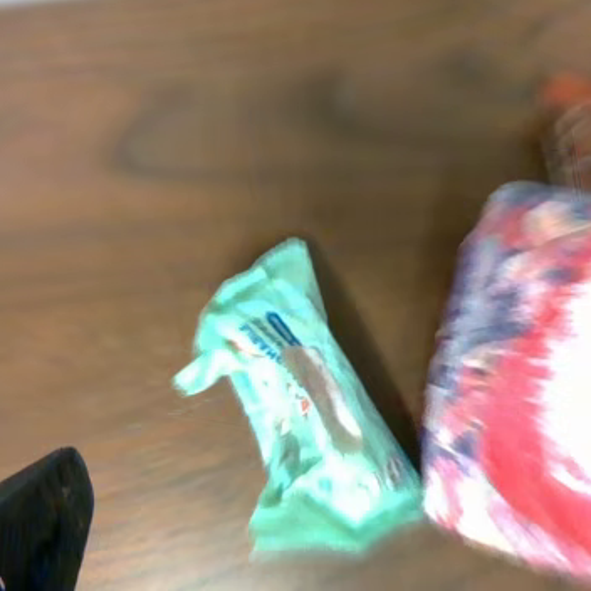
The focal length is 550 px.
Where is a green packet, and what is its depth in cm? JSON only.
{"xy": [343, 492], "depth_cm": 19.6}
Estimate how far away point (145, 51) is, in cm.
24.5
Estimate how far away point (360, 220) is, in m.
0.24
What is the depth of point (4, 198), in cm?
23.1
